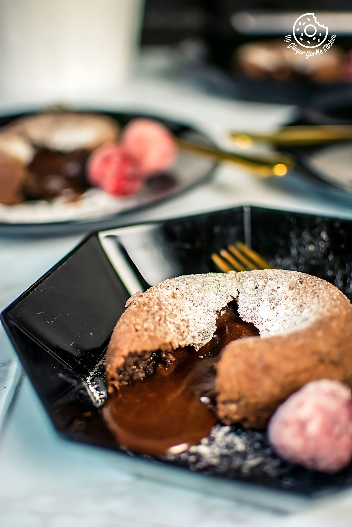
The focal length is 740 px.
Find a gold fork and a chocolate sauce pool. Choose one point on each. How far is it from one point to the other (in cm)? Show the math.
Gold fork: pixel (239, 258), depth ≈ 25.8 cm
Chocolate sauce pool: pixel (173, 395), depth ≈ 21.5 cm
Gap in the image plane ≈ 4.6 cm
Depth gap = 25.8 - 21.5 = 4.3 cm
Straight-line distance = √(gap in the image plane² + depth gap²) = √(4.6² + 4.3²) = 6.3 cm
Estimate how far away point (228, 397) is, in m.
0.21
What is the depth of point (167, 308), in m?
0.23
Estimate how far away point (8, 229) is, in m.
0.29
